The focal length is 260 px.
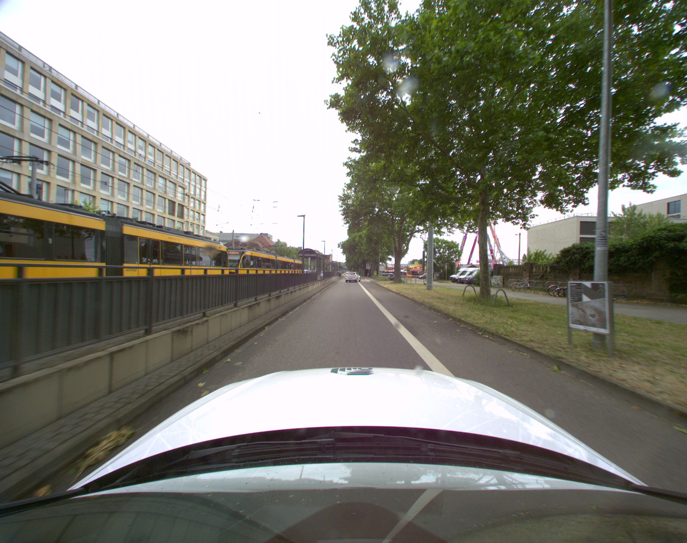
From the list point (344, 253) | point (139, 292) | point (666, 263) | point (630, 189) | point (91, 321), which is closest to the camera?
point (91, 321)

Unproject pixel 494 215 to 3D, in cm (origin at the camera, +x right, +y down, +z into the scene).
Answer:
(961, -353, 1684)

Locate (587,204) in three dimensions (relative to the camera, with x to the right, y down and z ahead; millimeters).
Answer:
(10885, -2965, 11698)

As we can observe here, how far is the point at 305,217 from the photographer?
17.1 metres

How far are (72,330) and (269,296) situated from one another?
6624 millimetres

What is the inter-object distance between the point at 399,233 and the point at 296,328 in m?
28.3

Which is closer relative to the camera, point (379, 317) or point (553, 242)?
point (379, 317)

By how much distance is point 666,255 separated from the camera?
12.2 metres

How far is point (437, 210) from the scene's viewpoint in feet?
54.8

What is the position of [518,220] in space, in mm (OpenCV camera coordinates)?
(10312, -2952, 15534)

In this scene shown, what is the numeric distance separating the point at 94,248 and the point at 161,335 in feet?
35.9

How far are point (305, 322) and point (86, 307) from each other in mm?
5240

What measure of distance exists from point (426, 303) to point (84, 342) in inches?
419

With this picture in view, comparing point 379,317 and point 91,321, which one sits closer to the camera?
point 91,321

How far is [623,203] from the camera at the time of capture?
2641 cm

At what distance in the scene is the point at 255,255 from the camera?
96.2 ft

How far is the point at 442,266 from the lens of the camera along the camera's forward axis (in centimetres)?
5125

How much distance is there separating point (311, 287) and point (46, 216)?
13022 millimetres

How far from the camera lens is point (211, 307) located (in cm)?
538

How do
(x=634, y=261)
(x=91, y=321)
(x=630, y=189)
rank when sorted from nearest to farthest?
(x=91, y=321)
(x=630, y=189)
(x=634, y=261)

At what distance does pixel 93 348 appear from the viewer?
2962 mm

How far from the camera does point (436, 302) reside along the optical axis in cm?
1174

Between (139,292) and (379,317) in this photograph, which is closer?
(139,292)
